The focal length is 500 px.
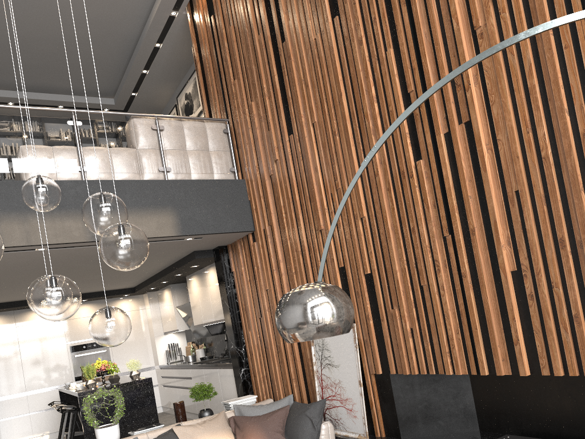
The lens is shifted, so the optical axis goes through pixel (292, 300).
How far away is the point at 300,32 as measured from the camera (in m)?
4.48

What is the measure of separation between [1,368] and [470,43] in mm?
8415

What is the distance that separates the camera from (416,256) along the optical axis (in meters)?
3.64

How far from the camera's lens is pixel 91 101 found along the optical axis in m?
8.43

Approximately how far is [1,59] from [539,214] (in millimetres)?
7648

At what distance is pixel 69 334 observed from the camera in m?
8.94

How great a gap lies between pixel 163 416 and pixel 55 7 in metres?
6.42

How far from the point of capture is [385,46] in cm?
366

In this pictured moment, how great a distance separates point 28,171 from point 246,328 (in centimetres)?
290

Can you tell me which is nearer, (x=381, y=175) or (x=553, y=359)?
(x=553, y=359)

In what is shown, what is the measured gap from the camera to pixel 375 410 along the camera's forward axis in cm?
429

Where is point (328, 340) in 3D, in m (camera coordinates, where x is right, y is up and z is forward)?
(0.33, -0.37, 4.68)

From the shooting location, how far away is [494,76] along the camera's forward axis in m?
2.94

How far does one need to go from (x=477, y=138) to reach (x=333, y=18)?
1.87 meters

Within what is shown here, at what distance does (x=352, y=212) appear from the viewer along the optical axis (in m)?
4.21

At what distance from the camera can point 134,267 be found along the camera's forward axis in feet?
8.08

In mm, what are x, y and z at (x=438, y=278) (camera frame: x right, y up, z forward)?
(1017, 155, 3484)

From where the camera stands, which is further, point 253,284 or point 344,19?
point 253,284

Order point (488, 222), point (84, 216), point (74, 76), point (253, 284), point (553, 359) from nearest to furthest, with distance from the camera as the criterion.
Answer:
point (84, 216), point (553, 359), point (488, 222), point (253, 284), point (74, 76)

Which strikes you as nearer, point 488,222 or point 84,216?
point 84,216

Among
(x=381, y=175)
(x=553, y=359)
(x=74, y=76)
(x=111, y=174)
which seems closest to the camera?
(x=553, y=359)

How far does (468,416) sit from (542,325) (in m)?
1.31

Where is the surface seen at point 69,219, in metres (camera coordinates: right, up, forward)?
(-2.10, 0.76, 4.71)
